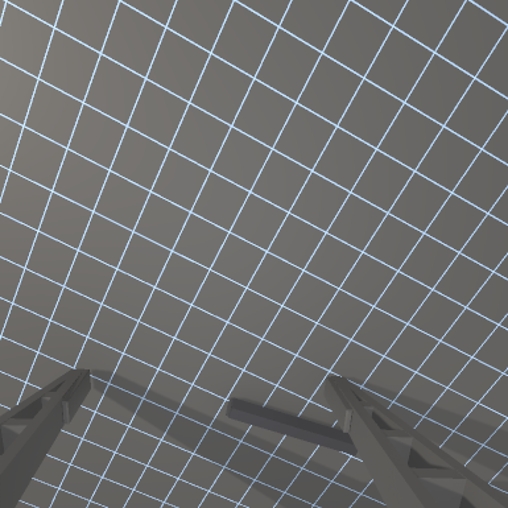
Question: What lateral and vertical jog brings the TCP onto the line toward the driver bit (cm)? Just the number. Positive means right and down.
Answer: (3.2, 1.7)

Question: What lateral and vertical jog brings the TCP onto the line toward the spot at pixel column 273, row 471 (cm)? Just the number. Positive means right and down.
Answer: (2.8, 4.5)

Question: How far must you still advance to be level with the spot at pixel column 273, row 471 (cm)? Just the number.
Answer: 0.7

